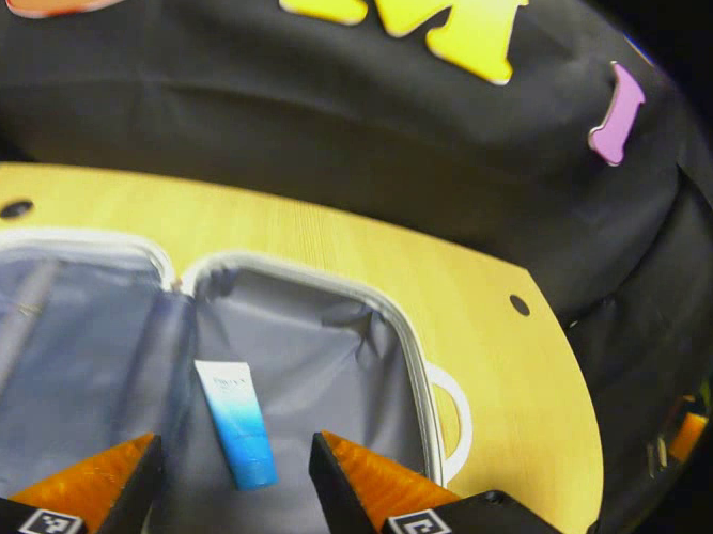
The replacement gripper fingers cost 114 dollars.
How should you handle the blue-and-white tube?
Grip it gently across its narrow width so you don't squeeze out anything inside.
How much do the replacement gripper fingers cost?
They cost 114 dollars.
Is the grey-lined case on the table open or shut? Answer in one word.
Open
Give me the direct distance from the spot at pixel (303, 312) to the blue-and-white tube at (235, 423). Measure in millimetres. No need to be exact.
137 mm
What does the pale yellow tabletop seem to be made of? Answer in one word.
Wood
